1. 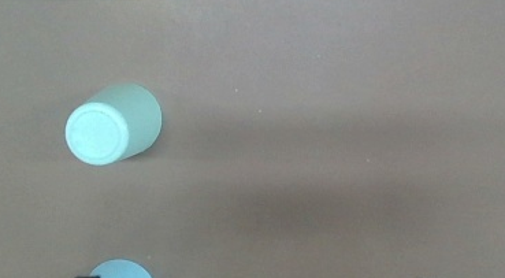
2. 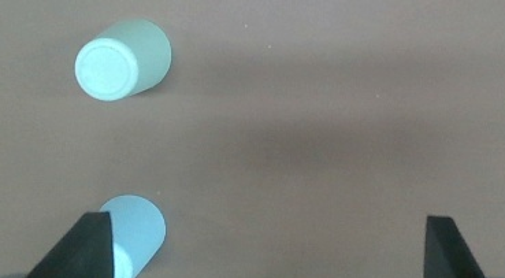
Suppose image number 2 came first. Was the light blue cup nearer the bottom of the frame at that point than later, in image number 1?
No.
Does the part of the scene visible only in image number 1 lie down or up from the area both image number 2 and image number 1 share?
Up.
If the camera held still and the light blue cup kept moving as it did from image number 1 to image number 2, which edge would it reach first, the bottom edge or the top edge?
The top edge.
